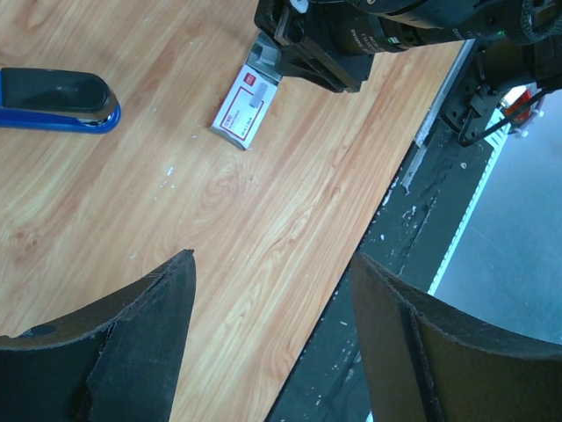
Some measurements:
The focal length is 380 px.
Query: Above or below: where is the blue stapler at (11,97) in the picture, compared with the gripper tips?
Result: Above.
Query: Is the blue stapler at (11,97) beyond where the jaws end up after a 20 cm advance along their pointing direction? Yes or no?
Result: No.
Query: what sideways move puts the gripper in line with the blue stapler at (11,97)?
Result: 16.7 cm left.
